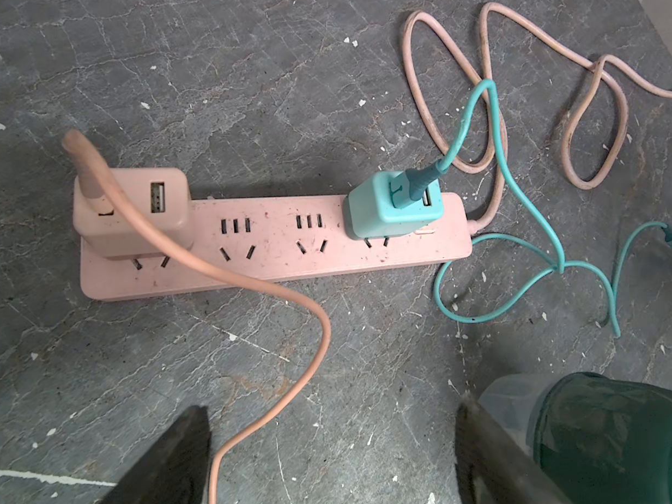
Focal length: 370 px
Q1. At what distance from the camera does the spot at pixel <573, 278> appear?
A1. Estimated at 31.9 cm.

Q2. At what distance from the camera does the spot at pixel <629, 67> appear?
A2. Estimated at 42.8 cm.

Q3. At what distance from the camera does the spot at pixel <600, 155> appear?
A3. Estimated at 36.9 cm.

Q4. At what distance from the camera does the spot at pixel <383, 10> appear?
A4. Estimated at 30.6 cm.

Q5. At what distance from the camera does the spot at pixel <504, 290> appear?
A5. Estimated at 29.0 cm.

Q6. At what distance from the camera does the spot at pixel <395, 298> appear?
A6. Estimated at 25.5 cm.

Q7. Please tell me the depth of the spot at pixel <605, 368> as seen from the camera.
A7. It's roughly 31.0 cm from the lens.

